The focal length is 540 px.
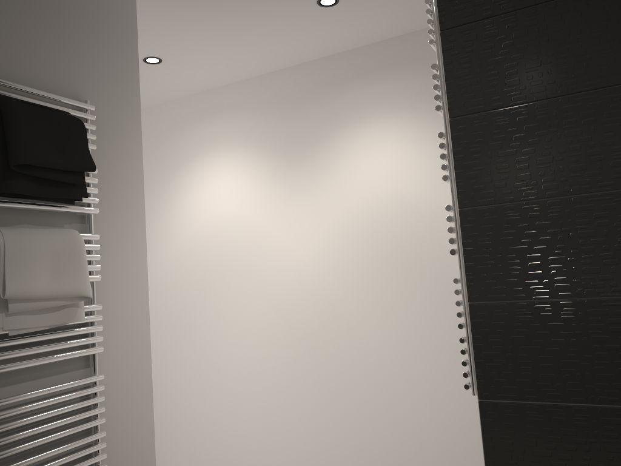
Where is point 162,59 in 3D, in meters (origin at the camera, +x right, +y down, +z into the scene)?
(-0.85, -0.90, 3.09)

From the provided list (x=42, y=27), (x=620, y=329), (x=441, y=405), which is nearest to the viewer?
(x=620, y=329)

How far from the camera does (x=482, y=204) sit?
1587mm

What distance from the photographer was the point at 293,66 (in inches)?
131

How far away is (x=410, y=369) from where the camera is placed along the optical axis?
2.87 metres

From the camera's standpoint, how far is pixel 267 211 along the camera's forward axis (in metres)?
3.36

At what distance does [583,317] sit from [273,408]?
2.24 m

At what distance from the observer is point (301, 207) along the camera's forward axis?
10.7 ft

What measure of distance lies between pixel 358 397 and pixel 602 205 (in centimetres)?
195

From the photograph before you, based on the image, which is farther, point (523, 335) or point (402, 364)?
point (402, 364)

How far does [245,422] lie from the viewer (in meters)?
3.35

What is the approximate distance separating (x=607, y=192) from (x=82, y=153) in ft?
5.07

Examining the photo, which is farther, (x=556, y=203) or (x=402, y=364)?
(x=402, y=364)

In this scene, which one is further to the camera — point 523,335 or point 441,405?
point 441,405

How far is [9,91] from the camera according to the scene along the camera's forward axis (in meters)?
1.64

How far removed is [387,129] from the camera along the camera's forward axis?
3.02 meters

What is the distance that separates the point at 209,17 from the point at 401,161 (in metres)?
1.25

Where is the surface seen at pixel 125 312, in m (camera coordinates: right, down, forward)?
(-0.67, 0.35, 1.94)

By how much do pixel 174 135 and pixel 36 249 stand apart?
7.54 feet

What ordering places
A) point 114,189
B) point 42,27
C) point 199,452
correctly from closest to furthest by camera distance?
point 42,27 → point 114,189 → point 199,452

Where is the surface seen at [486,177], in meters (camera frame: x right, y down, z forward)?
(0.52, -0.11, 1.59)

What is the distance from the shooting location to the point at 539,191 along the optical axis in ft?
4.97

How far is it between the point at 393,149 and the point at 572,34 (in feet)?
4.99
